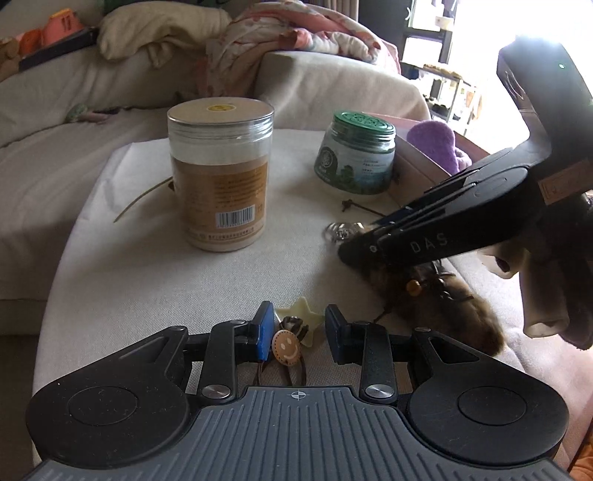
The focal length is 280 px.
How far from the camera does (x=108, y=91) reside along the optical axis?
664 mm

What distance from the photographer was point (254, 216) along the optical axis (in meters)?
0.200

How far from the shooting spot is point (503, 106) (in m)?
1.668

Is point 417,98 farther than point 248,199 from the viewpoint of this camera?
Yes

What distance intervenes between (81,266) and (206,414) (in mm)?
194

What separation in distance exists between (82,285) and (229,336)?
0.502 feet

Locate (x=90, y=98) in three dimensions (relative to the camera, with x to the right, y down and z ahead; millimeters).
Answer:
(-707, -502, 647)

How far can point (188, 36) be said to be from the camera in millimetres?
630

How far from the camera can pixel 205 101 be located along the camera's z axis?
175 mm

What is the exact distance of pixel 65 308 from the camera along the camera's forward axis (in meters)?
0.141

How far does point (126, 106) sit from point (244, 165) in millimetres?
884

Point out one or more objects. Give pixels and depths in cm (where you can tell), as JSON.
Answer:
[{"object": "cream star", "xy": [302, 315], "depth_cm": 16.0}, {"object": "tall clear jar", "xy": [221, 174]}, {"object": "brown furry toy", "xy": [445, 307], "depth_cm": 14.8}, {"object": "pale woven cloth", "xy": [156, 266], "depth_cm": 18.5}, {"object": "squat jar", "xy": [356, 154], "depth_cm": 24.6}, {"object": "wooden smiley charm", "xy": [285, 346], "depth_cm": 13.6}]

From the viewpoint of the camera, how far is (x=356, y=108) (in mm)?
408

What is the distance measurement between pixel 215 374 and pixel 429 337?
0.070m

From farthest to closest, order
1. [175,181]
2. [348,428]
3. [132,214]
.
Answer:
[132,214] > [175,181] > [348,428]

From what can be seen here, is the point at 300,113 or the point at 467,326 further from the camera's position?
the point at 300,113

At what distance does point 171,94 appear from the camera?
759 millimetres

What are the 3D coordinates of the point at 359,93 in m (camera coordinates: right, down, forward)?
(0.100, -0.246, 0.393)
